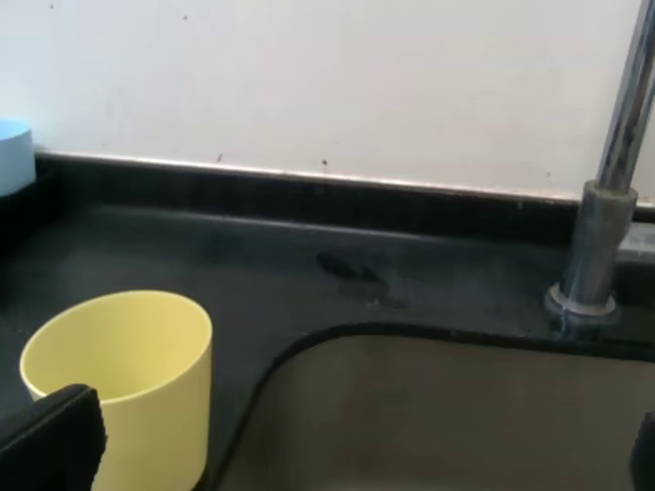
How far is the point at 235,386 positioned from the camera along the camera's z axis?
34.3 cm

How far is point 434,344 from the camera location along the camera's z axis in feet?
1.262

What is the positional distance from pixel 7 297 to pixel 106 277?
6.9 centimetres

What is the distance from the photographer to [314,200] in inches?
20.24

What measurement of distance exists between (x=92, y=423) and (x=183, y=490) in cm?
18.9

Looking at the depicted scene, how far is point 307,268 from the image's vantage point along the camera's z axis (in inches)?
18.32

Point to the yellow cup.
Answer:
[121, 397]

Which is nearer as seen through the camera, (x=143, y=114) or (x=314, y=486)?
(x=314, y=486)

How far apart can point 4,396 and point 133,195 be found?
0.812 ft

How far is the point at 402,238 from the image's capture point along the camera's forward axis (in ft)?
1.674

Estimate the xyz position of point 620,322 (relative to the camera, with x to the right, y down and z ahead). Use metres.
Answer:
(0.219, 0.058, 0.395)

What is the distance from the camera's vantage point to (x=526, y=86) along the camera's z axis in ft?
1.472

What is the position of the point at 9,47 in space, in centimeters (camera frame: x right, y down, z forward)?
(-28.9, -18.1, 51.6)

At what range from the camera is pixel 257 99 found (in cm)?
49.6

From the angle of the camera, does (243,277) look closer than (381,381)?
No

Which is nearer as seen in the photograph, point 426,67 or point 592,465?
point 592,465

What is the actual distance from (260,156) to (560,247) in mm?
290

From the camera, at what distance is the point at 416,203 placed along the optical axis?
1.627ft
